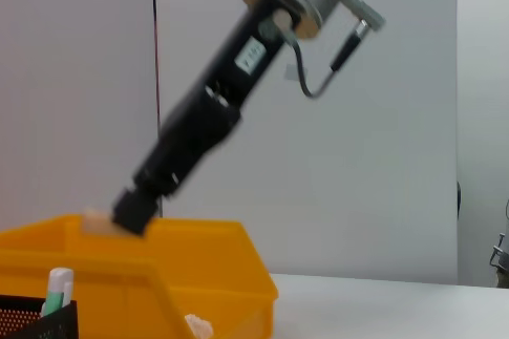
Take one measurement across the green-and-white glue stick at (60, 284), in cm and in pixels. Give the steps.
Physical span ≈ 2.5 cm
Edge pixels: (55, 310), (64, 267)
Span in pixels = √((64 − 55)² + (310 − 267)²) = 44 px
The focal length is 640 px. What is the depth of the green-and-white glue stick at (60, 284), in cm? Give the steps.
Depth = focal length × physical span ÷ span in pixels = 640 × 2.5 ÷ 44 = 36.4 cm
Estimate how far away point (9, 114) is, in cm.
86.0
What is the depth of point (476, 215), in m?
2.517
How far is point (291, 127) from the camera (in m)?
0.844
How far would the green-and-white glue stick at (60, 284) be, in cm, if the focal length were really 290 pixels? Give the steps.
Depth = focal length × physical span ÷ span in pixels = 290 × 2.5 ÷ 44 = 16.5 cm
